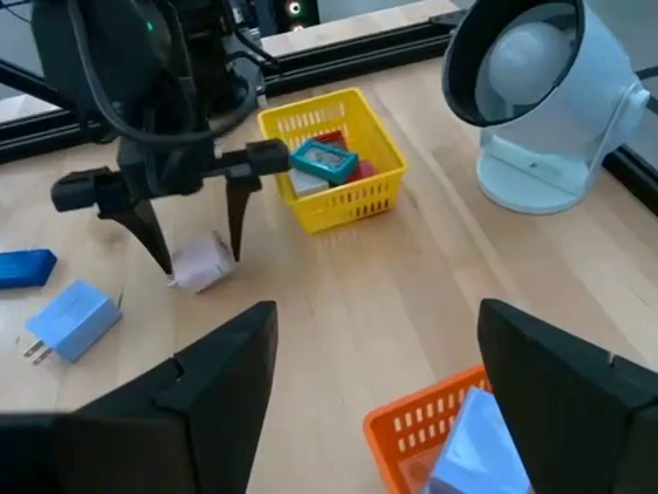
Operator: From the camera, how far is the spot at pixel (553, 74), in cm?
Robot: roughly 31.1 cm
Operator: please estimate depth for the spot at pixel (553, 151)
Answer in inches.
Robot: roughly 14.2 in
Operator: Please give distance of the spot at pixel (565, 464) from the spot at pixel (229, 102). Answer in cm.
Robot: roughly 58.0 cm
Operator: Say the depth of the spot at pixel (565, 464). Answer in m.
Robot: roughly 0.071 m
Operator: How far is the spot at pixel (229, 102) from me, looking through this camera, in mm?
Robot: roughly 580 mm
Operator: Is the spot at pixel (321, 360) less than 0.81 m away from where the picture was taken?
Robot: yes
